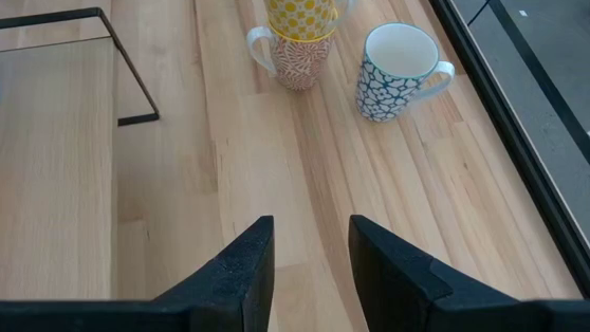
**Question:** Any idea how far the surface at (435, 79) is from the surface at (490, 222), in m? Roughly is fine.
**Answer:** about 0.21 m

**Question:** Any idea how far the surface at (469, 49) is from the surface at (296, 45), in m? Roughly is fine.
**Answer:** about 0.29 m

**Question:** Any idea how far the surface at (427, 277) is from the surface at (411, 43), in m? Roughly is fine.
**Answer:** about 0.40 m

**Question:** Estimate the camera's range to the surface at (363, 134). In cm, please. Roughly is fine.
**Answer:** about 48 cm

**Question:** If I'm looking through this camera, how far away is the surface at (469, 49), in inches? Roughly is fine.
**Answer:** about 21 in

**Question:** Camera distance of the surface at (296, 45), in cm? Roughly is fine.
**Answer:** about 41 cm

